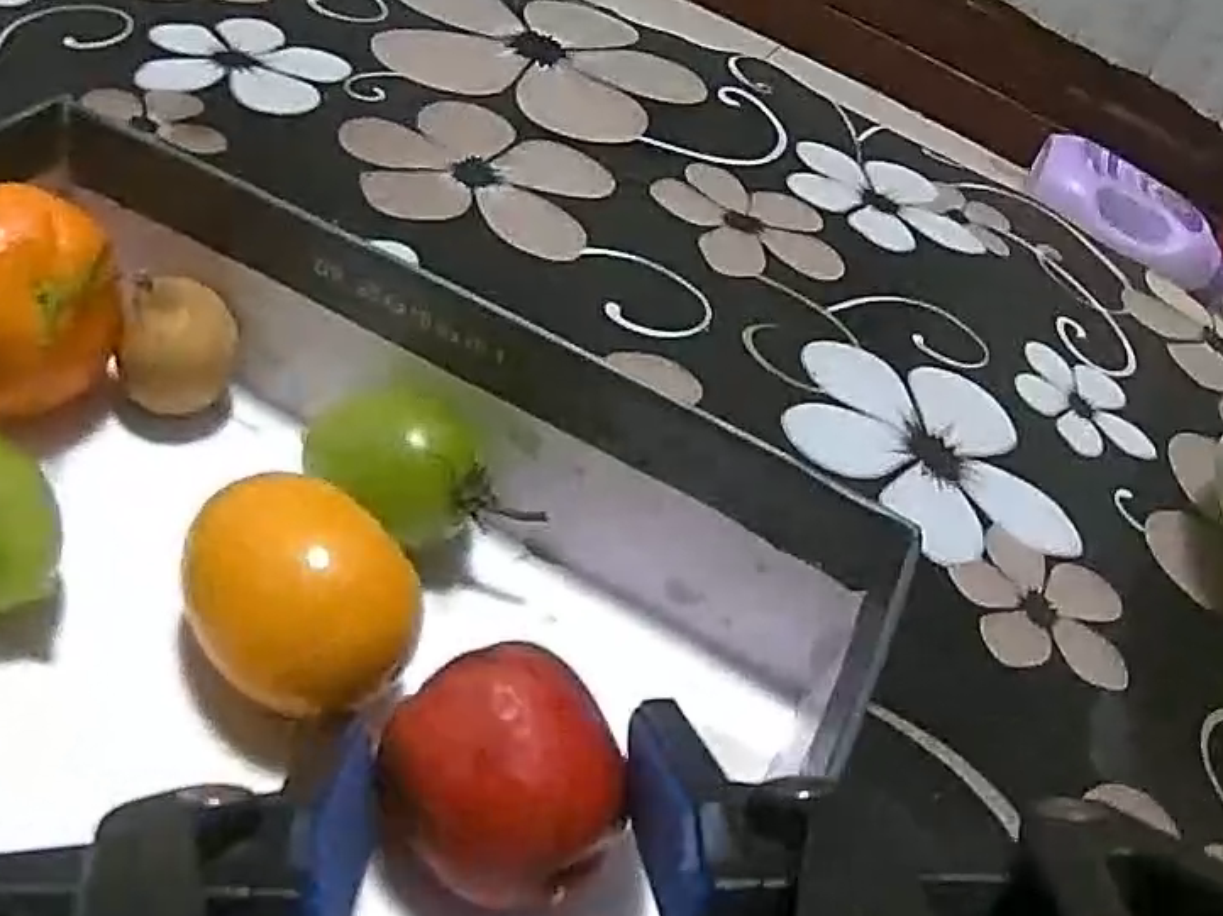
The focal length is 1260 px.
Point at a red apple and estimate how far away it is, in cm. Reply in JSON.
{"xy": [495, 766], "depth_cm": 13.4}
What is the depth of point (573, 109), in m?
0.358
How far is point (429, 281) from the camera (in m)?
0.206
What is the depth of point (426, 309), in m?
0.208
